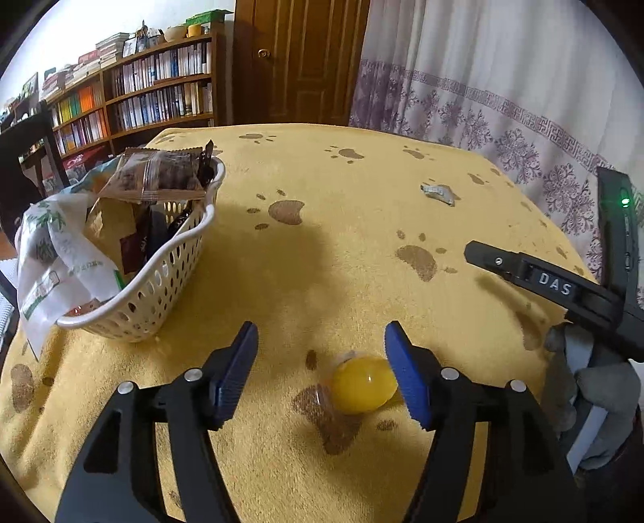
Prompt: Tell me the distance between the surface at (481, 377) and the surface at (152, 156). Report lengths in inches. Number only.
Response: 10.9

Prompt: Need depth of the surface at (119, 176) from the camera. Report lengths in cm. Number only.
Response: 10.4

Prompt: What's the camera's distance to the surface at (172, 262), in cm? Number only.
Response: 12.1

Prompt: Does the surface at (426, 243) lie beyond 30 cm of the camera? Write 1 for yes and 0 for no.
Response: 0

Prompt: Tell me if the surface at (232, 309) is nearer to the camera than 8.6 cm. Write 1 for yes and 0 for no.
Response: 0

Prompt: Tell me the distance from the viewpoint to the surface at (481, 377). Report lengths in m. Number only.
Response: 0.146

